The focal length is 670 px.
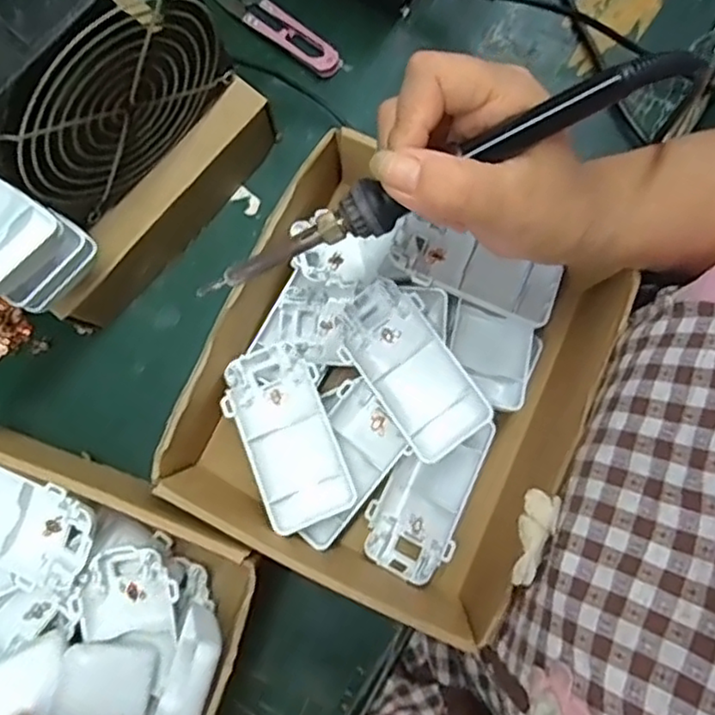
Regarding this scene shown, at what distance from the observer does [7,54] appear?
24.9cm

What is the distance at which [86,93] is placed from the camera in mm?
281

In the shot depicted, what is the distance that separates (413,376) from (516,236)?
12.0cm

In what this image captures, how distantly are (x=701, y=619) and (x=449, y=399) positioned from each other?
0.495 feet

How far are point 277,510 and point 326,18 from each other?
0.312 m

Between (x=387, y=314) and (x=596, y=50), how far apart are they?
22.9cm

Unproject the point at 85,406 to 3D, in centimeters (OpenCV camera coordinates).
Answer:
(-16.0, 2.6, 40.7)

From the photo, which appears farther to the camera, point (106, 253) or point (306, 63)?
point (306, 63)

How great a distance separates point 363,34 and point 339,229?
233 millimetres

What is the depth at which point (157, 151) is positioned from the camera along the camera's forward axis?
35.4 cm

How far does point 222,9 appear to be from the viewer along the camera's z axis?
0.424 m

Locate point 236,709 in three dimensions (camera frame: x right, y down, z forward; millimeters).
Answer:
(-64, 186, 386)

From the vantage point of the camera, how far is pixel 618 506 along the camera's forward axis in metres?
0.276

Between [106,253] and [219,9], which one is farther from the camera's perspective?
[219,9]

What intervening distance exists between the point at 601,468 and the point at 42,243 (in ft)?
0.863

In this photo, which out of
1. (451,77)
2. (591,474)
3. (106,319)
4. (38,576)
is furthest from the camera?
(106,319)

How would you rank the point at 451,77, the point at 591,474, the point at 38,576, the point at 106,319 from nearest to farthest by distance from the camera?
the point at 451,77 < the point at 591,474 < the point at 38,576 < the point at 106,319

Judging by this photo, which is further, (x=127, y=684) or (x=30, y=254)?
(x=127, y=684)

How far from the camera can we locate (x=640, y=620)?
24.8 centimetres

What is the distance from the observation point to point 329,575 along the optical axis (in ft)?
1.072

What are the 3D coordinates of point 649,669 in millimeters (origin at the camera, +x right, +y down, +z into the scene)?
(100, 104, 237)

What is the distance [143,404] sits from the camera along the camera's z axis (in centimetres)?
40.9

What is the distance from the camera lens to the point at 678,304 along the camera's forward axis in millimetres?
289
